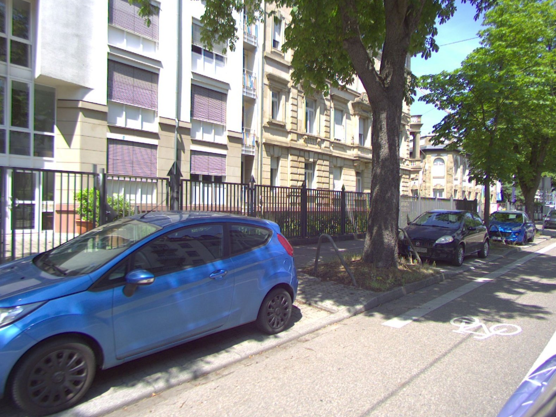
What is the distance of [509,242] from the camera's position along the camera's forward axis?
1473 centimetres

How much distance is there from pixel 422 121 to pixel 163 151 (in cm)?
2570

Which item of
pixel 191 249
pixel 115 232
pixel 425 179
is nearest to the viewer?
pixel 115 232

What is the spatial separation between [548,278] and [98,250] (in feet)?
29.7

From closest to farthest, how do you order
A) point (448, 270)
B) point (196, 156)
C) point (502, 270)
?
point (448, 270) → point (502, 270) → point (196, 156)

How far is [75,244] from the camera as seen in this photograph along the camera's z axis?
11.5 feet

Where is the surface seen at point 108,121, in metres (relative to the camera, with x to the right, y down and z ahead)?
(-6.65, -3.26, 13.27)

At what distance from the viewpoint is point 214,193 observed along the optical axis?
17.0m

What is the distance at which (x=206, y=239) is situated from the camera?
4057 millimetres

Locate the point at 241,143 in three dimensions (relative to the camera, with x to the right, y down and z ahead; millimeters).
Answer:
(-1917, -3263, 18117)

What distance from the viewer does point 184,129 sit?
1557cm

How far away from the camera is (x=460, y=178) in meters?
43.4

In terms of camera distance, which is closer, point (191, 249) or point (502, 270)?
point (191, 249)

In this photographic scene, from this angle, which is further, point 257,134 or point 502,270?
point 257,134

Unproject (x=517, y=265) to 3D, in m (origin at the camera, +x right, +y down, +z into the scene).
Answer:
(6.50, 1.50, 10.03)

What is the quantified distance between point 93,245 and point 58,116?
1145 cm

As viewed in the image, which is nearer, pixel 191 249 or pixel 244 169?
pixel 191 249

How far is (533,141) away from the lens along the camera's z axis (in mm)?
20949

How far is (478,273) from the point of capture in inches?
348

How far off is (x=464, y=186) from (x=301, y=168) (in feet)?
103

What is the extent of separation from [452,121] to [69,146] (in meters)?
15.6

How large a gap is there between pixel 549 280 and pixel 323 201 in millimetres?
15612

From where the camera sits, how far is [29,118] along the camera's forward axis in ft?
38.3
